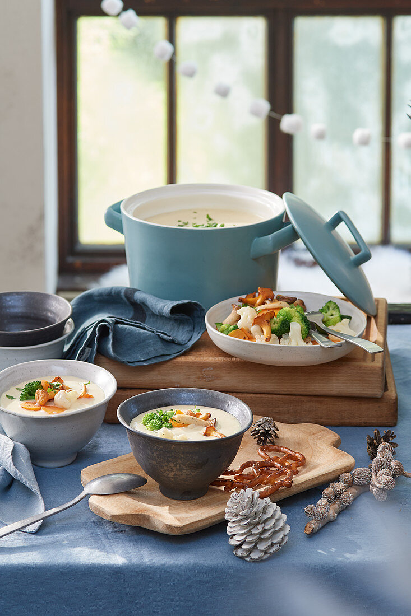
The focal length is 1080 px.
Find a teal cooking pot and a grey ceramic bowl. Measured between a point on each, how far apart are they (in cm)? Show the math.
Teal cooking pot: pixel (234, 245), depth ≈ 155.9 cm
Grey ceramic bowl: pixel (184, 455), depth ≈ 119.4 cm
Offset in the image plane ≈ 26.2 cm
Depth offset = 155.9 - 119.4 = 36.5 cm
Distance = √(offset in the image plane² + depth offset²) = √(26.2² + 36.5²) = 44.9 cm
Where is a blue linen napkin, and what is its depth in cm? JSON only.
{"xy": [132, 326], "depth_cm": 152.8}
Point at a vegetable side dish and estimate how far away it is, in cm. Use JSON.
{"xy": [278, 320], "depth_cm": 143.5}
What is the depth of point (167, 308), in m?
1.534
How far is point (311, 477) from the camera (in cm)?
127.7
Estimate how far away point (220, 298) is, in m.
1.597
